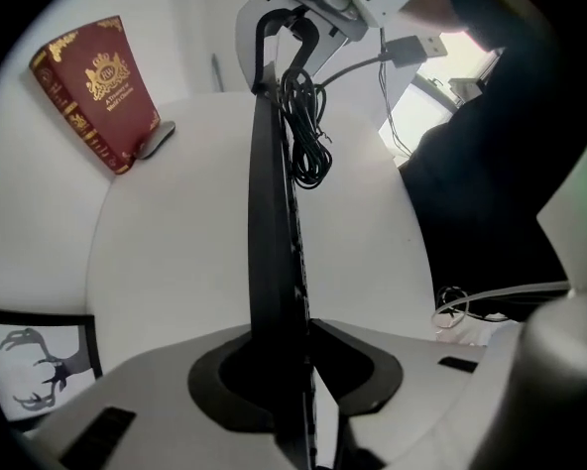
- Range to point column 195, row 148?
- The camera is 22.4cm from point column 195, row 148.
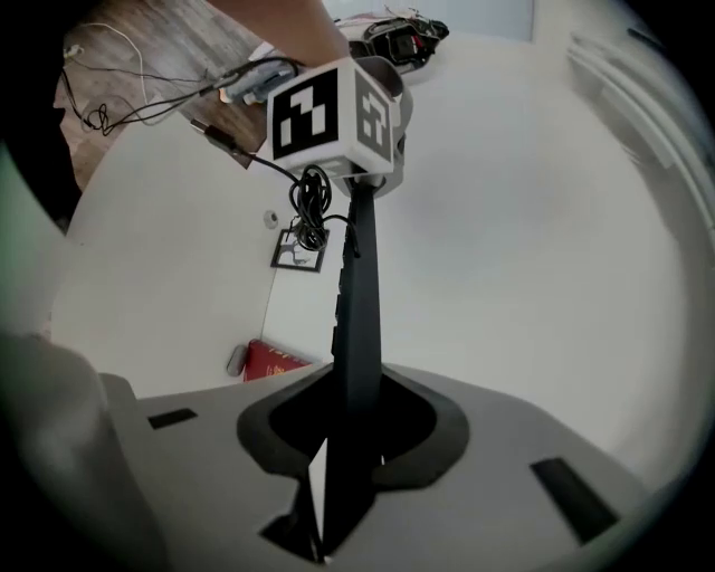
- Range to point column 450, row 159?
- The camera is 47.5cm from point column 450, row 159.
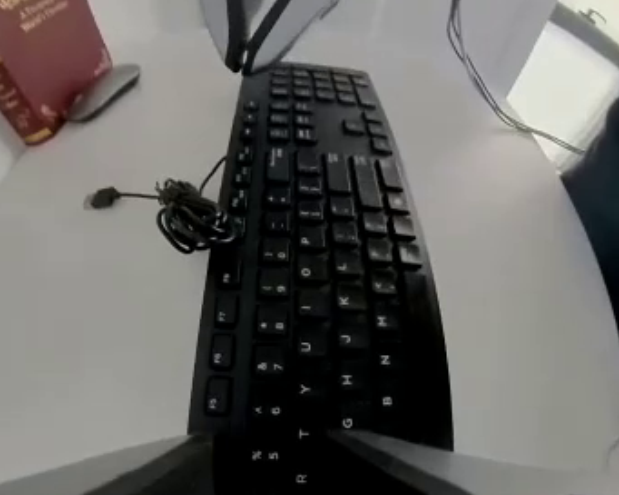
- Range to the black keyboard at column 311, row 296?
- The camera is 14.1cm from the black keyboard at column 311, row 296.
